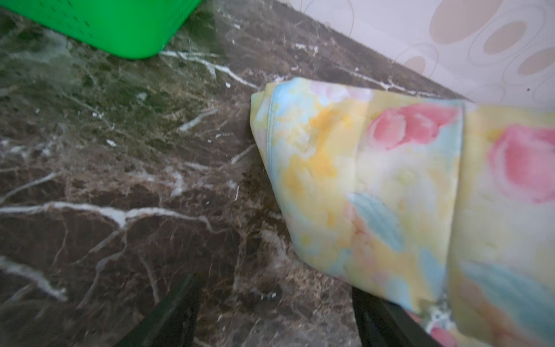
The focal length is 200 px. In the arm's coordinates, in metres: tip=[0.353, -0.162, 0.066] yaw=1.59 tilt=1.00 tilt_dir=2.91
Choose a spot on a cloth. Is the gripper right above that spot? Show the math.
Cloth: pixel (413, 186)
Where the gripper would land: (244, 286)
Error right in the picture ≈ 0.037 m
Error up in the picture ≈ 0.031 m
Picture right, in the arm's axes = (cos(yaw), sin(yaw)) = (cos(1.59), sin(1.59)) = (-0.019, 1.000)
Picture up, in the arm's axes = (-sin(yaw), cos(yaw)) = (-1.000, -0.019)
Move = error right * picture right + error up * picture up = 0.037 * (-0.019, 1.000) + 0.031 * (-1.000, -0.019) = (-0.032, 0.036) m
Target = tip + move = (0.353, -0.162) + (-0.032, 0.036) = (0.321, -0.126) m
Distance to move = sqrt((-0.032)^2 + 0.036^2) = 0.048 m
Lined up (within 0.02 m)? 0.048 >= 0.02, so no
